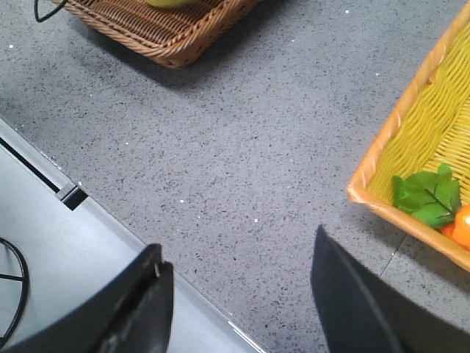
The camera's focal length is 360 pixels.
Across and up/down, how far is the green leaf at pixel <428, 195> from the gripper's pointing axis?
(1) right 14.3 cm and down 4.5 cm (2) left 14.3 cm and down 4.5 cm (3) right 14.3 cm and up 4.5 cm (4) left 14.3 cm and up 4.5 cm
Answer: (1) right 14.3 cm and down 4.5 cm
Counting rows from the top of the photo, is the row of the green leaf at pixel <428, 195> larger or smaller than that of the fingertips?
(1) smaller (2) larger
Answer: (1) smaller
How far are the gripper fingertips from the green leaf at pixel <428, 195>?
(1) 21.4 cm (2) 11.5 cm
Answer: (1) 21.4 cm
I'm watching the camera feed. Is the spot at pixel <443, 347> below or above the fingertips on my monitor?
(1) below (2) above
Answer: (1) below
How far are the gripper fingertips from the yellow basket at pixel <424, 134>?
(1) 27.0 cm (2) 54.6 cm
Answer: (1) 27.0 cm
